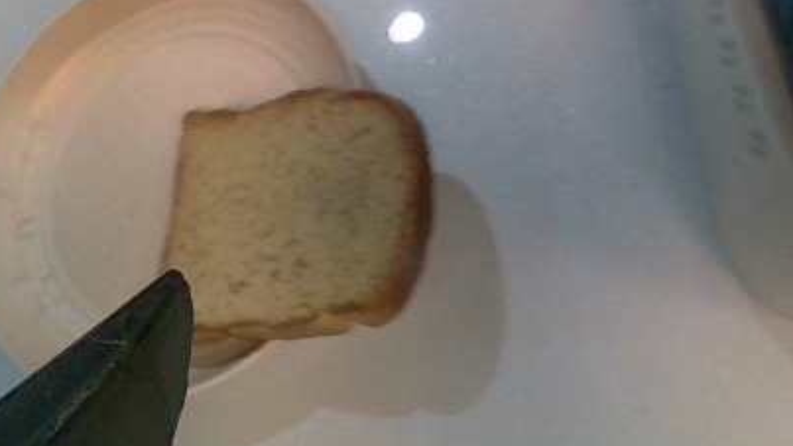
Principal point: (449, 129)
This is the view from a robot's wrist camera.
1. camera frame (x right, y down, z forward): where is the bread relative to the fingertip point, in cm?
-7.2, 0.4, 24.2
